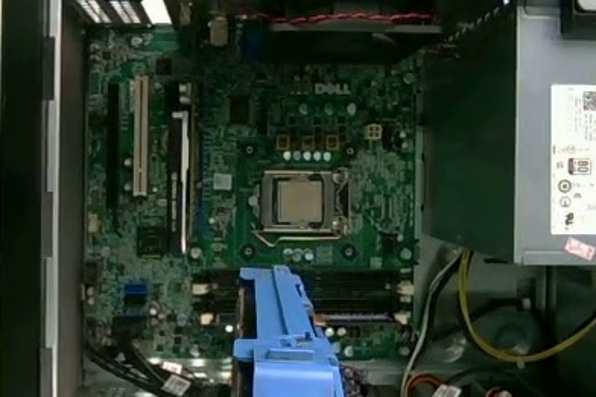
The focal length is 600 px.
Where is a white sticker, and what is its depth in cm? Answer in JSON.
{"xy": [589, 114], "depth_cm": 31.0}
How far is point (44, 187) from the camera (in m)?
0.289
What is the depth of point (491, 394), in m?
0.401
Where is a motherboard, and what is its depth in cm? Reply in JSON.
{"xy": [231, 160], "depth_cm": 44.5}
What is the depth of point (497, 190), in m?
0.329
